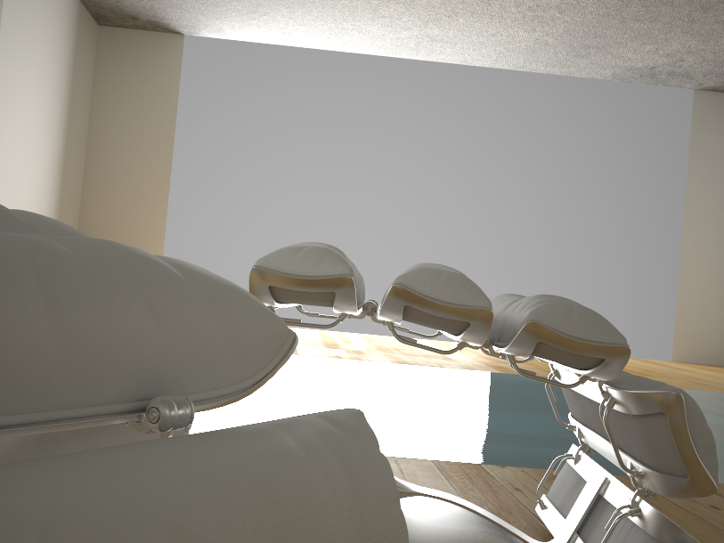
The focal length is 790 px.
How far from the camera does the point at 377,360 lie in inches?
174

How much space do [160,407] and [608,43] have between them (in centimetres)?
633

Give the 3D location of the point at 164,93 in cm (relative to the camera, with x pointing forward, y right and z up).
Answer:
(677, -171, 155)

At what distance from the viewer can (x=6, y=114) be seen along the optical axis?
4842mm

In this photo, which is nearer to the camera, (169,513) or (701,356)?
(169,513)

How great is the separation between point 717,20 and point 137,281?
19.4 ft

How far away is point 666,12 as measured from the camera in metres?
5.44

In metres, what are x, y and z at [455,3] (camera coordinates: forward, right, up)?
(5.57, 0.66, 1.89)

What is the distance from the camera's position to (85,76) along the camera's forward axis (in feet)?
21.2

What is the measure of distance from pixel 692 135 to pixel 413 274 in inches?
275

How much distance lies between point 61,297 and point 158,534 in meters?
0.15

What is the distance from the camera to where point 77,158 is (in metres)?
6.48

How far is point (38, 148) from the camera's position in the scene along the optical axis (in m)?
5.49

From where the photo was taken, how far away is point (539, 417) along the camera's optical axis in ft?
9.02

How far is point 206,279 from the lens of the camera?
51 cm

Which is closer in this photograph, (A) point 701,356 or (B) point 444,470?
(B) point 444,470

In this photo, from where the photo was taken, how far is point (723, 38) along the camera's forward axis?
5851 millimetres

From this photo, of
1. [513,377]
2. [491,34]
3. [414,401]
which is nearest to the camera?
[414,401]

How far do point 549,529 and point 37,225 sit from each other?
38.3 inches

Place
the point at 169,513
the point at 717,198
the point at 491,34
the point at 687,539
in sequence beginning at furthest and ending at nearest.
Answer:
1. the point at 717,198
2. the point at 491,34
3. the point at 687,539
4. the point at 169,513

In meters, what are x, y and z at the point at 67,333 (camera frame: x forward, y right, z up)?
(0.40, -0.15, -0.03)

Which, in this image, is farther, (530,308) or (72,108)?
(72,108)

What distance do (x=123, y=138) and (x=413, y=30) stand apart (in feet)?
8.62
